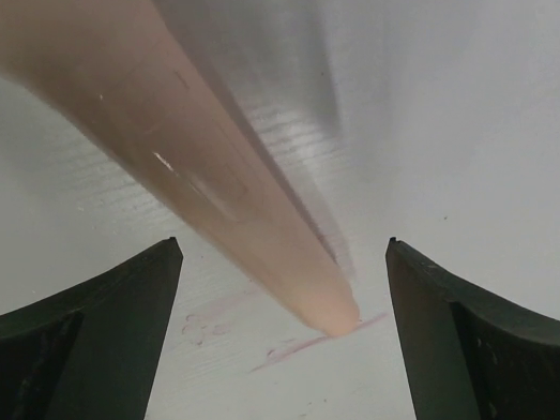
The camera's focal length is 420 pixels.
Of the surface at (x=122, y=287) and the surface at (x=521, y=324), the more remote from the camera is the surface at (x=122, y=287).
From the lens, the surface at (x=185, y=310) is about 8.7 inches away.
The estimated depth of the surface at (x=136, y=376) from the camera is 4.4 inches.
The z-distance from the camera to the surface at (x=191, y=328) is 9.2 inches.
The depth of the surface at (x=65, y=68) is 4.9 inches.
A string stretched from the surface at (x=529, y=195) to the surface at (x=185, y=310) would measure 7.7 inches.
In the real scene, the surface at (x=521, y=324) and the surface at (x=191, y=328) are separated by 7.4 inches, point to point.
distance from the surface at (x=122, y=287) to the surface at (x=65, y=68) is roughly 2.7 inches
